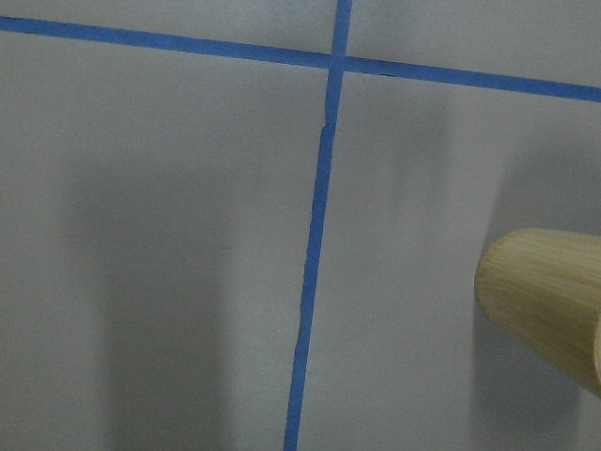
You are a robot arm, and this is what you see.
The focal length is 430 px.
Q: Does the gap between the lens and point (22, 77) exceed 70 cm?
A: no
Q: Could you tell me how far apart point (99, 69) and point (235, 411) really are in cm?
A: 26.4 cm
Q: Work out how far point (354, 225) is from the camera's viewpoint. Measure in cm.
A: 31.4 cm
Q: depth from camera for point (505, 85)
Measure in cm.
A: 30.7 cm
